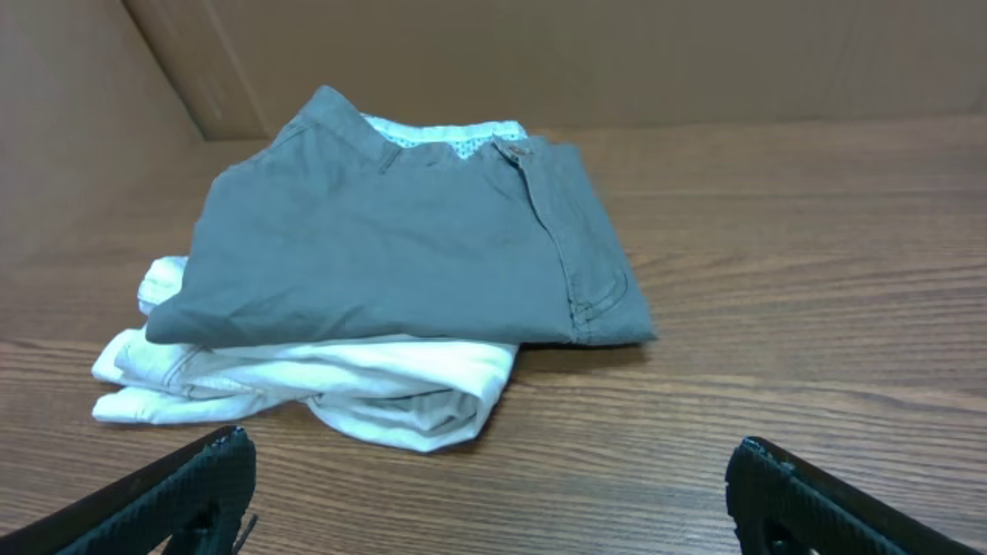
the folded grey garment at (403, 232) sideways distance from gripper: Left 2.4 inches.
forward reach from the fingertips to the folded grey garment at (403, 232): 9.4 inches.
